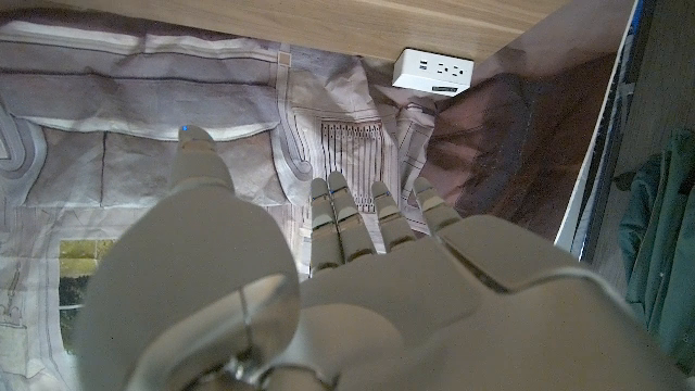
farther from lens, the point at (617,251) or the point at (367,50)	The point at (617,251)
